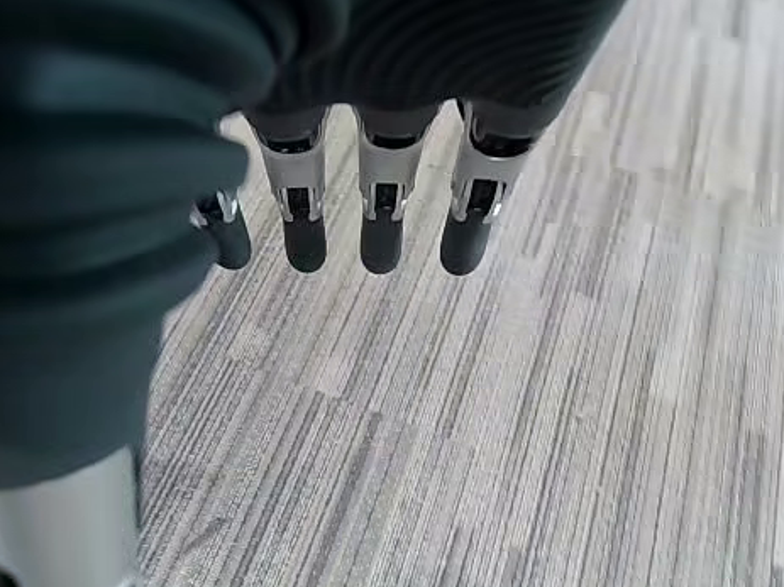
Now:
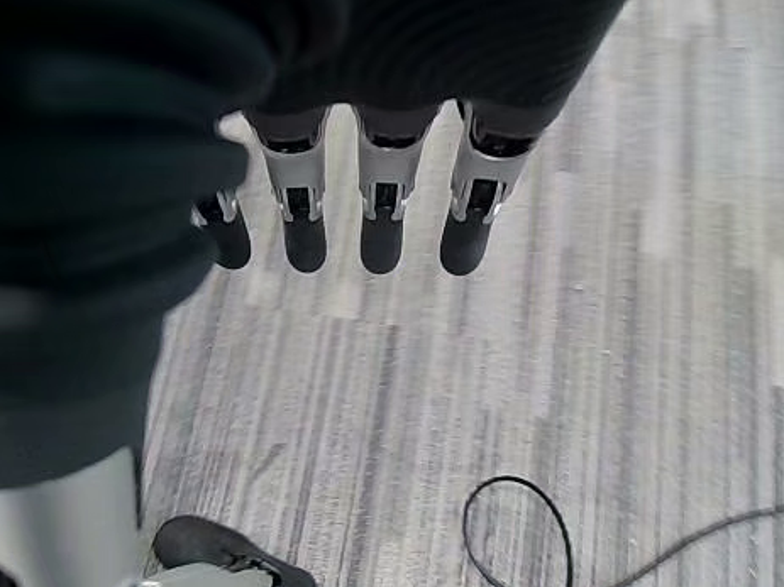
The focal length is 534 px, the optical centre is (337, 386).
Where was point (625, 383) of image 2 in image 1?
[614, 528]
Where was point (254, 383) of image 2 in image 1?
[212, 443]
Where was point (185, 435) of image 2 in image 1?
hidden
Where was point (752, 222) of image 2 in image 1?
[768, 384]
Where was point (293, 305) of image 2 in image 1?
[276, 368]
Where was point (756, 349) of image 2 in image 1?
[758, 520]
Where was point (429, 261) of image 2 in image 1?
[427, 353]
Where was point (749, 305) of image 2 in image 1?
[756, 470]
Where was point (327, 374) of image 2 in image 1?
[294, 450]
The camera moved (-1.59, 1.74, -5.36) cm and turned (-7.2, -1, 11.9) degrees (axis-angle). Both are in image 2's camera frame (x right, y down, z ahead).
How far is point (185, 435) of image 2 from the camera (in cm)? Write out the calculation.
In image 1: hidden, so can't triangulate
Estimated depth: about 59.3 cm
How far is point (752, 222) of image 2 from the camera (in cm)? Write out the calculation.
In image 1: (768, 384)
Lens distortion: small
With the camera's turn undone = (768, 384) rotated by (7.2, 1, -11.9) degrees = (775, 223)
Shift in x = 775 - 752 = 23 px
Pixels from centre = 775 - 337 = 438 px
Depth = (focal length * move right - pixels from centre * move ahead) / shift = (534 * (-1.59) - 438 * (-5.36)) / 23 = (-849.06 - (-2347.68)) / 23 = 1498.62 / 23 = 65.2 cm
